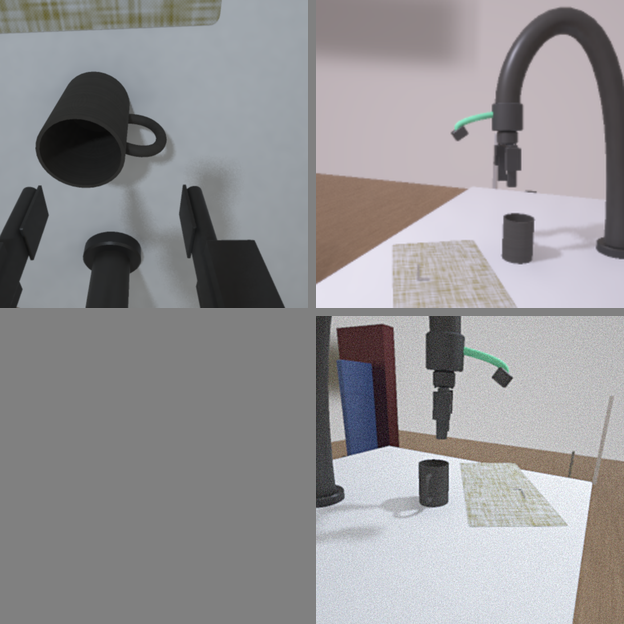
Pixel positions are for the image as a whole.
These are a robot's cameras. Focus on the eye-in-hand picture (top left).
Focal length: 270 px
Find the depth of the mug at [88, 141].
28.2 centimetres

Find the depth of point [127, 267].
39.5 centimetres

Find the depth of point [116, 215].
38.7 centimetres

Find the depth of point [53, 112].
20.7 centimetres

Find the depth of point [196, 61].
26.5 centimetres

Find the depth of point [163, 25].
24.4 centimetres

